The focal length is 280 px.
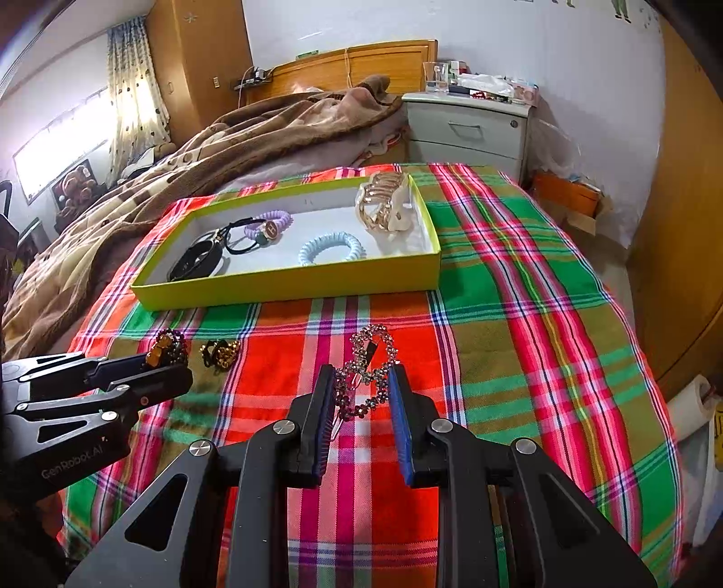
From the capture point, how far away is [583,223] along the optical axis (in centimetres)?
76.3

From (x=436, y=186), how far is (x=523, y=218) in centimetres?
11.9

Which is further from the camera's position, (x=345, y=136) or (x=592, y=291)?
(x=345, y=136)

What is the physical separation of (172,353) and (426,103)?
902 mm

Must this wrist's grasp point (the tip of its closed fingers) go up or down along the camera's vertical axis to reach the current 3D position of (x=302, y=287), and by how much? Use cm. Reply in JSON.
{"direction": "up", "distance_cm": 4.8}

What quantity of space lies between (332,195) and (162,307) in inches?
8.40

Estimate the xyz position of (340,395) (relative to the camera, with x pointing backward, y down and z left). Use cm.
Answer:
(-12.1, 4.2, 0.9)

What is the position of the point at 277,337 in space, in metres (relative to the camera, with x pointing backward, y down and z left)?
(-0.182, 0.023, 0.055)

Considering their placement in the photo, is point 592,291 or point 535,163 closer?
point 592,291

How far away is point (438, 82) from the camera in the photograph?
2.121 ft

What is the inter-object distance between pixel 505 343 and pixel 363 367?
0.323ft

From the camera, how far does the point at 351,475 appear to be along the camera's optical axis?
11.9cm

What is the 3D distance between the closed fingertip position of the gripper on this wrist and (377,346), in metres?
0.018

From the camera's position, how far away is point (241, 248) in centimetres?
26.6

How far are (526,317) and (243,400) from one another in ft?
0.637

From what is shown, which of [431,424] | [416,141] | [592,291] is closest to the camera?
[431,424]

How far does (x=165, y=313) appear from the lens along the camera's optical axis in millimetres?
216

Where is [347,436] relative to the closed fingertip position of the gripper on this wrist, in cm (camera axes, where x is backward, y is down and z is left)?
(-0.6, 3.3, 0.8)

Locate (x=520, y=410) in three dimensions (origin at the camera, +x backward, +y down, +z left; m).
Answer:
(-0.129, 0.059, -0.090)

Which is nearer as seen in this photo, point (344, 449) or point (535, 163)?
point (344, 449)

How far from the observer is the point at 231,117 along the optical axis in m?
1.091

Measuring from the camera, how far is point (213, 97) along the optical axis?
4.412 ft

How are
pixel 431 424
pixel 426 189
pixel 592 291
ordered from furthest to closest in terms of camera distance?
pixel 426 189
pixel 592 291
pixel 431 424

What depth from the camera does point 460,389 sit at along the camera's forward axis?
0.474 feet

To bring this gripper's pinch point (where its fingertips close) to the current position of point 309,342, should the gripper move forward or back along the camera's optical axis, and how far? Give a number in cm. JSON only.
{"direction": "forward", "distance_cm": 4.8}

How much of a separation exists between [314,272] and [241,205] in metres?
0.187

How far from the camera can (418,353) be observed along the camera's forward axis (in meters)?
0.163
